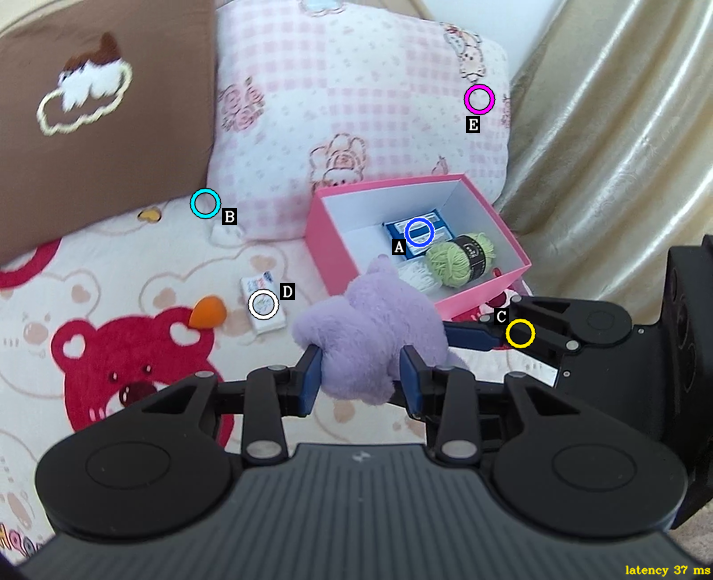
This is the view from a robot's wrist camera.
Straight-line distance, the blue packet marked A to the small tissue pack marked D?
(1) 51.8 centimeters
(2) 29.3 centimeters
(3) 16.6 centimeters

2

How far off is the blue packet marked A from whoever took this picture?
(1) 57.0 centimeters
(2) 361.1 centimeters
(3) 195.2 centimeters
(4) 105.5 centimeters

1

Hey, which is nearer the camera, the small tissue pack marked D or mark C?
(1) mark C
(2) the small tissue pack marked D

1

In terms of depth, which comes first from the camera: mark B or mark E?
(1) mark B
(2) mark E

1

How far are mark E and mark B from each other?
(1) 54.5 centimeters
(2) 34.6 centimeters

1

